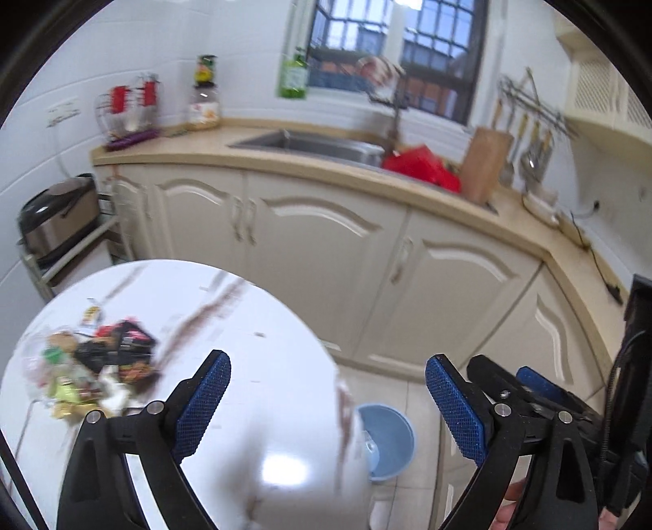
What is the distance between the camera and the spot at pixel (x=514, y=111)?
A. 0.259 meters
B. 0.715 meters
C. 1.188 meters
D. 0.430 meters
B
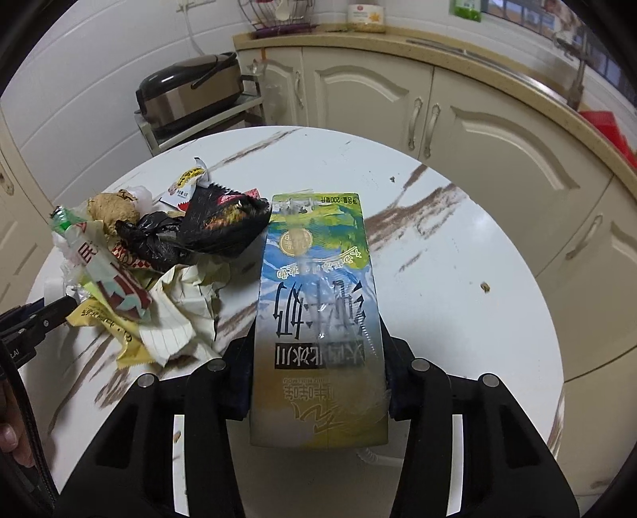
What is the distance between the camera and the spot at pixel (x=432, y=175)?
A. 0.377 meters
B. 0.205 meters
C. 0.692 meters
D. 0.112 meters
B
